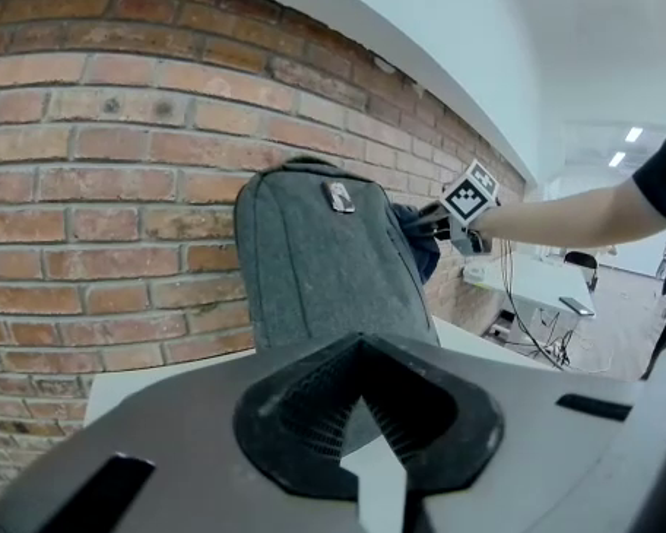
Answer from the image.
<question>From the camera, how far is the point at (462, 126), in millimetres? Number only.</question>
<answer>662</answer>
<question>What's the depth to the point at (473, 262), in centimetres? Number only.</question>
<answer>99.0</answer>
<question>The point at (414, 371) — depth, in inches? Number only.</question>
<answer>3.0</answer>
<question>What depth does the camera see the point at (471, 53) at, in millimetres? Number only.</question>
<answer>373</answer>
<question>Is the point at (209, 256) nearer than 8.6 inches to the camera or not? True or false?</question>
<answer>false</answer>
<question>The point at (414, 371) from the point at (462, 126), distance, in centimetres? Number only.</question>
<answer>95.3</answer>
